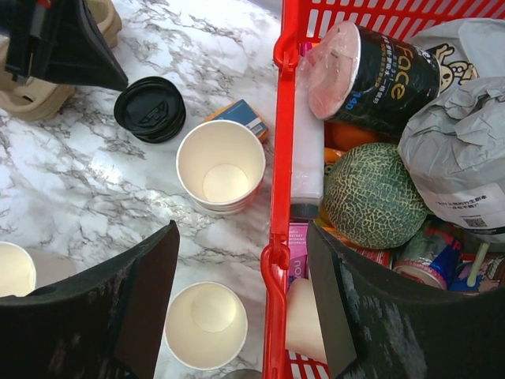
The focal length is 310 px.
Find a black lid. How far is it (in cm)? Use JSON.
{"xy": [150, 110], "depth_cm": 44.7}
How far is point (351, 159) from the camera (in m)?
0.331
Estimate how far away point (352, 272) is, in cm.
8.6
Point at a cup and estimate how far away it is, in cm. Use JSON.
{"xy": [206, 323], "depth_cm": 37.1}
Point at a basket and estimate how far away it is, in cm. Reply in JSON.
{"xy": [308, 19], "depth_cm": 36.3}
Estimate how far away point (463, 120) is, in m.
0.241
